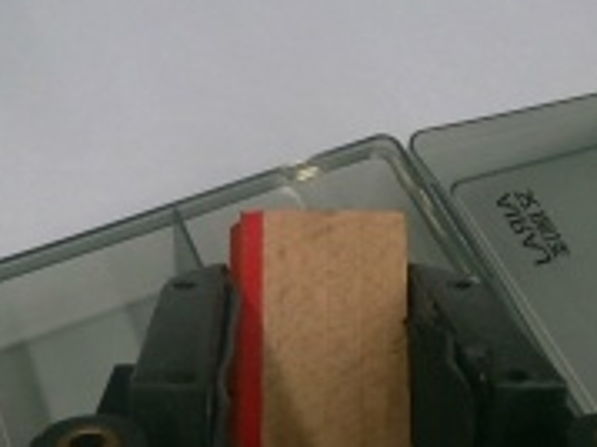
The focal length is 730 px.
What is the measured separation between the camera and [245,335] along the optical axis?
83mm

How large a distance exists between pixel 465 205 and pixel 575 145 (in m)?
0.05

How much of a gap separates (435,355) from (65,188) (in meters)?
0.18

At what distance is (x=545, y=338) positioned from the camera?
0.703 ft

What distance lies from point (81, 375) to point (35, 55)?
12.4 centimetres

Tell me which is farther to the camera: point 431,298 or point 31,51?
point 31,51

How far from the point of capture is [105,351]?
20.3 cm

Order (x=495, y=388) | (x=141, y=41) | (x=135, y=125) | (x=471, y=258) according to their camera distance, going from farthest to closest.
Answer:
(x=141, y=41) → (x=135, y=125) → (x=471, y=258) → (x=495, y=388)

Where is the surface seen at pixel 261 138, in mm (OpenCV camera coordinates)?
(-13, -29, 252)

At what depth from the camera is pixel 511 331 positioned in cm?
7.8

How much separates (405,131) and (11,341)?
0.489 feet

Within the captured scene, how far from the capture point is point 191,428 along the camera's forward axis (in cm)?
6.8

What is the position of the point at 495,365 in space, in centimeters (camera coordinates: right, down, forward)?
(1.9, 1.4, 7.1)

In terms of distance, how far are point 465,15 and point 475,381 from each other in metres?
0.25

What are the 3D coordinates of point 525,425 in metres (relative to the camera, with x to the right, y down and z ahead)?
(0.021, 0.019, 0.069)

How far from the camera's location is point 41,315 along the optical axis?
20.6cm

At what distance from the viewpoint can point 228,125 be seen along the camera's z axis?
0.832ft

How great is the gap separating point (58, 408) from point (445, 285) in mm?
142

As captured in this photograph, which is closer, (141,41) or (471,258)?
(471,258)

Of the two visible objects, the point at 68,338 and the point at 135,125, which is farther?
the point at 135,125

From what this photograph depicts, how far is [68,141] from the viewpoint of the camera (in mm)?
242

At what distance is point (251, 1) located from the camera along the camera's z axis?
0.29m

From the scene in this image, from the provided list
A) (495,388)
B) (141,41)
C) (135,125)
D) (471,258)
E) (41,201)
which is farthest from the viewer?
(141,41)
